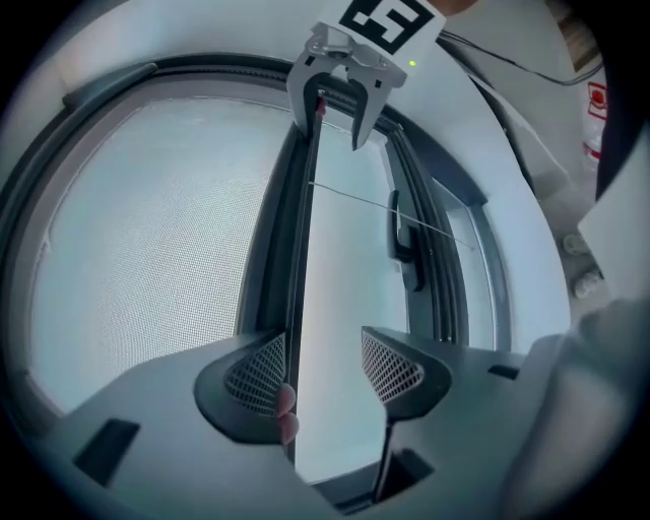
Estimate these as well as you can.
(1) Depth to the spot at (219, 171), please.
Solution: 19.7 cm
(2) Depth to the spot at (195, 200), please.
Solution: 17.1 cm
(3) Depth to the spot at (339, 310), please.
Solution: 20.3 cm
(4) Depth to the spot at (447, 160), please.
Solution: 44.5 cm
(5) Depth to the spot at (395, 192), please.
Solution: 24.8 cm
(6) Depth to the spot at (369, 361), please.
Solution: 8.9 cm
